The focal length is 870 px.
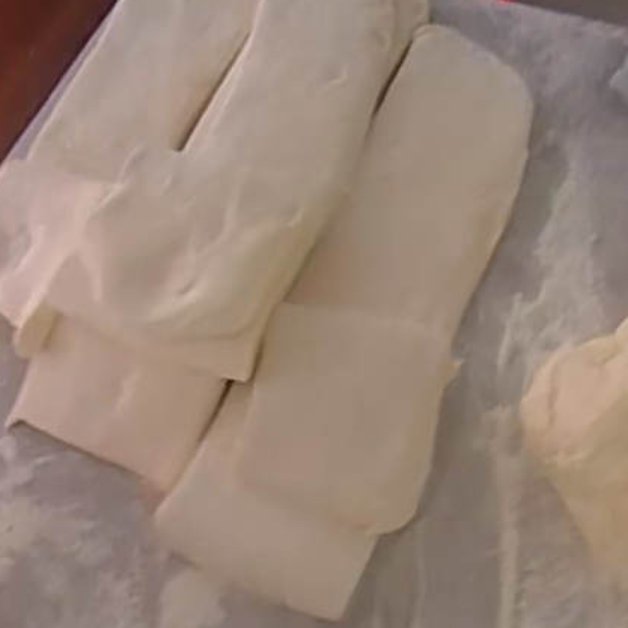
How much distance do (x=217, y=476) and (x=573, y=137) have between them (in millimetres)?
333

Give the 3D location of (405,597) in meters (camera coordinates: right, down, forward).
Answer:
(0.048, 0.149, 0.461)

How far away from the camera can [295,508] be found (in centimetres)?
46.1

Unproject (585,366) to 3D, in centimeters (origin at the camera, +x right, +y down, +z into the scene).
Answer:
(13.7, 2.7, 44.2)

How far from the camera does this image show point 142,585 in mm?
469

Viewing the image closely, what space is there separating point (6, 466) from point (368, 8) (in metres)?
0.404

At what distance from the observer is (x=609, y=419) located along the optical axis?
1.347 feet

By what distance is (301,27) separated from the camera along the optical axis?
0.631 m

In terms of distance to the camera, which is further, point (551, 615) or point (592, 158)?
point (592, 158)

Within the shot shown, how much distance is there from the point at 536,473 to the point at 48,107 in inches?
16.69

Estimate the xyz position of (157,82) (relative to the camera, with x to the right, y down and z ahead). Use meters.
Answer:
(-0.114, -0.170, 0.629)

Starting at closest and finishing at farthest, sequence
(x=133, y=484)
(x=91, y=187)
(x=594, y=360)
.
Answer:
(x=594, y=360), (x=133, y=484), (x=91, y=187)

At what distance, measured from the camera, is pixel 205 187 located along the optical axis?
0.494 metres

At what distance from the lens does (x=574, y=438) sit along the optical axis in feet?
1.371

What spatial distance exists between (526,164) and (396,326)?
164mm

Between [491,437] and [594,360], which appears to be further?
[491,437]

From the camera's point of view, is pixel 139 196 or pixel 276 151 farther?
pixel 276 151

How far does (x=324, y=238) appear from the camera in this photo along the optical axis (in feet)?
1.761

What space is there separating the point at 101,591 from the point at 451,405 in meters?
0.220

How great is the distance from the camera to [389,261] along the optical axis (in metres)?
0.537

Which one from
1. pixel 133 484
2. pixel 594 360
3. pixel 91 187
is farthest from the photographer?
pixel 91 187

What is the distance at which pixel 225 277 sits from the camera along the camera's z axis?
469 millimetres

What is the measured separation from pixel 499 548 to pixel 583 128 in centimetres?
29.6
